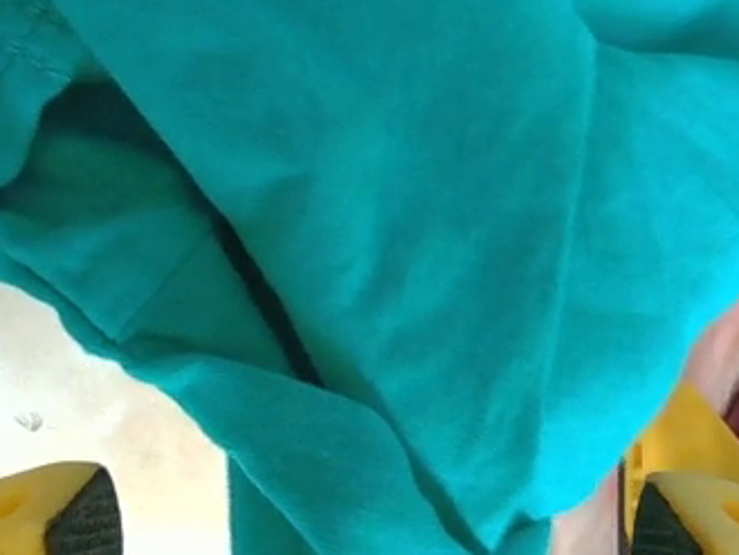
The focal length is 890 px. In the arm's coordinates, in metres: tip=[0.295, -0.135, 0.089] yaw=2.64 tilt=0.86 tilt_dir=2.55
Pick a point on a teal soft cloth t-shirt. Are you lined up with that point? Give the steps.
Teal soft cloth t-shirt: pixel (385, 111)
Going straight down, the gripper lands at: (230, 404)
Error right in the image: about 0.032 m
Error up in the image: about 0.028 m
Image right, in the arm's axes = (cos(yaw), sin(yaw)) = (cos(2.64), sin(2.64)) = (-0.877, 0.481)
Image up, in the arm's axes = (-sin(yaw), cos(yaw)) = (-0.481, -0.877)
Move = error right * image right + error up * image up = 0.032 * (-0.877, 0.481) + 0.028 * (-0.481, -0.877) = (-0.042, -0.009) m
New position = tip + move = (0.295, -0.135) + (-0.042, -0.009) = (0.253, -0.144) m
Distance to move = sqrt((-0.042)^2 + (-0.009)^2) = 0.043 m
Lined up (within 0.02 m)? 0.043 >= 0.02, so no
